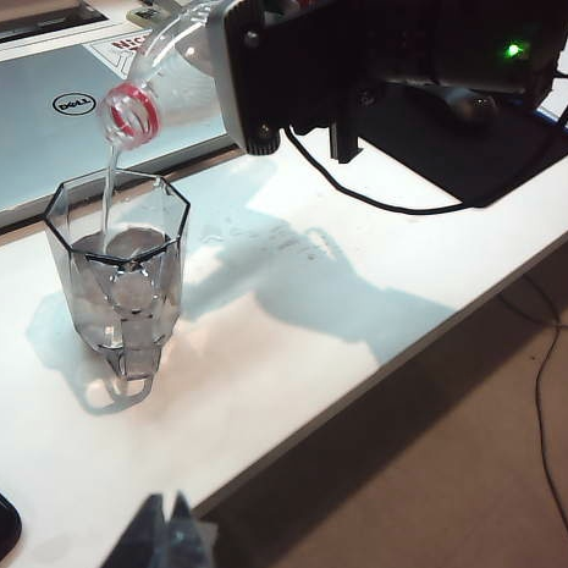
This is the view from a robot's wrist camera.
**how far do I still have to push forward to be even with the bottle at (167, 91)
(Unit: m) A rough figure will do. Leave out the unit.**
0.24

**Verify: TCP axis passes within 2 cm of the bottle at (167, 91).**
No.

